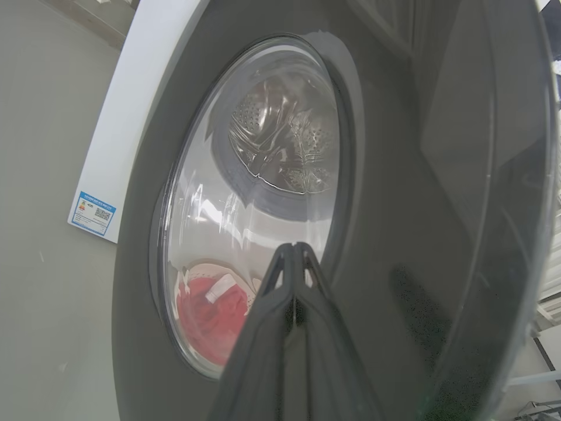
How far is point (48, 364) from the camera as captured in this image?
51.4 centimetres

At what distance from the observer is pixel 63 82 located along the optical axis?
2.900 feet

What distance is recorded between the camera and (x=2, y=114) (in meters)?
0.720

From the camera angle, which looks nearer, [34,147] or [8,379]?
[8,379]

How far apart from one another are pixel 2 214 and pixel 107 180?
265 mm

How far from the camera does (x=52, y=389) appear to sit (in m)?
0.496

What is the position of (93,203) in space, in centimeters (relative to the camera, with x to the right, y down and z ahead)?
(-38.6, -1.5, 60.4)

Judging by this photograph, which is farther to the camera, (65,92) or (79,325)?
(65,92)

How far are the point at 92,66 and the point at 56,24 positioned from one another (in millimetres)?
208

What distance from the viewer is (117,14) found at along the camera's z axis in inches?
42.28

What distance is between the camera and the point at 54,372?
0.511 metres

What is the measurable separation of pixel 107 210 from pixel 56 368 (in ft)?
0.984

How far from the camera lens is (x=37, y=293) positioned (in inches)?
22.29

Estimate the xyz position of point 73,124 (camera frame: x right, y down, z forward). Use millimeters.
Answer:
(-594, -248, 826)

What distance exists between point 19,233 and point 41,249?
55 mm

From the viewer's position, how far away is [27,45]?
872 millimetres

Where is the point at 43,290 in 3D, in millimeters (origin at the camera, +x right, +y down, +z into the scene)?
(-468, 158, 576)

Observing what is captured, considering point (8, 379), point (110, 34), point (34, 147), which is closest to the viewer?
point (8, 379)

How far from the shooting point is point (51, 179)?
70.6cm

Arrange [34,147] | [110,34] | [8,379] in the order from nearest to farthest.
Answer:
[8,379]
[34,147]
[110,34]

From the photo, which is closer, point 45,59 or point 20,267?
point 20,267

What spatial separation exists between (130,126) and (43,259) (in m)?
0.367

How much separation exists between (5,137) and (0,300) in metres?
0.413
